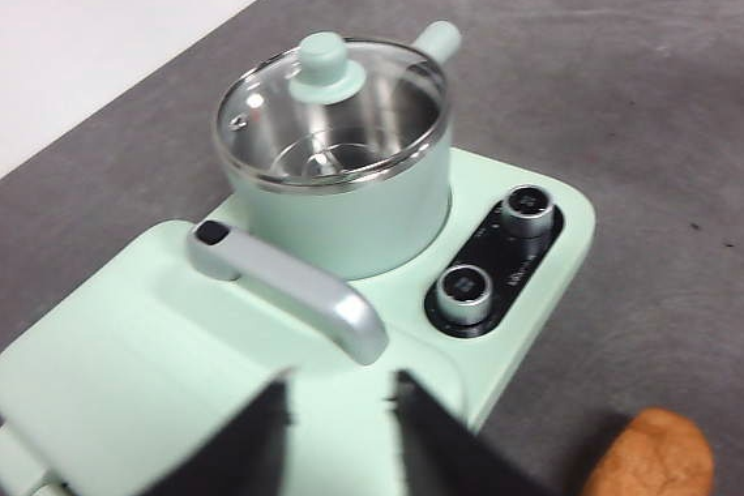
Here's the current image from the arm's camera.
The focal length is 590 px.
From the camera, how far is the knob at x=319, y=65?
I'd say 359 millimeters.
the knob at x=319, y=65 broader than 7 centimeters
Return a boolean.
false
